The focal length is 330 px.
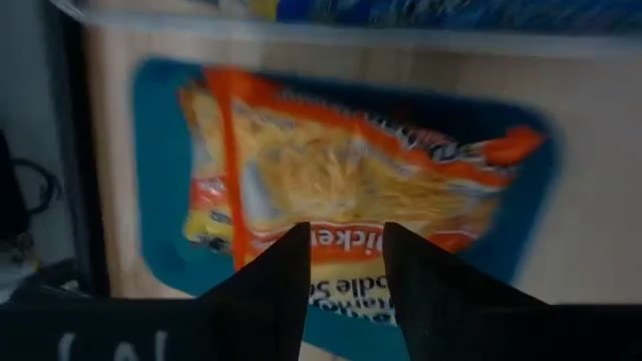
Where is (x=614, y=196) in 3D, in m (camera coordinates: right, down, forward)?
(0.131, 0.006, 0.145)

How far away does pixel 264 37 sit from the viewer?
0.593 feet

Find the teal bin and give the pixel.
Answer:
(158, 181)

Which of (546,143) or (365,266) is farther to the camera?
(546,143)

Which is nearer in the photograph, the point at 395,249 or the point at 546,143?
the point at 395,249

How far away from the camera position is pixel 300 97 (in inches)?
4.58

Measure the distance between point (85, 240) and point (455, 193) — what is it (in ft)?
1.046

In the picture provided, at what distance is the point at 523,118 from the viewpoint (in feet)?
0.482

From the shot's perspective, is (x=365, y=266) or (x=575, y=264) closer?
(x=365, y=266)

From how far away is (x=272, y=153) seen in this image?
123 mm

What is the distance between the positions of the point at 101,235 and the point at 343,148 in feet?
0.917

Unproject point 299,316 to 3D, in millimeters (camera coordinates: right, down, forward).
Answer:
(-6, 33, 81)

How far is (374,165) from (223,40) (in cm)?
13.4

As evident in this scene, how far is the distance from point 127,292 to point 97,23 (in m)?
0.229

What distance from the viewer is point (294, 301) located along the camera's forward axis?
0.072m

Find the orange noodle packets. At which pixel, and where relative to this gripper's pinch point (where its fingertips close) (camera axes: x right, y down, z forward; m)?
(341, 170), offset (-0.004, -0.024, 0.006)

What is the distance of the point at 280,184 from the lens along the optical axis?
0.410 feet

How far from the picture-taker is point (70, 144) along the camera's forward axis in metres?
0.264

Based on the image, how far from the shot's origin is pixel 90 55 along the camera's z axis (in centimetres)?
24.2
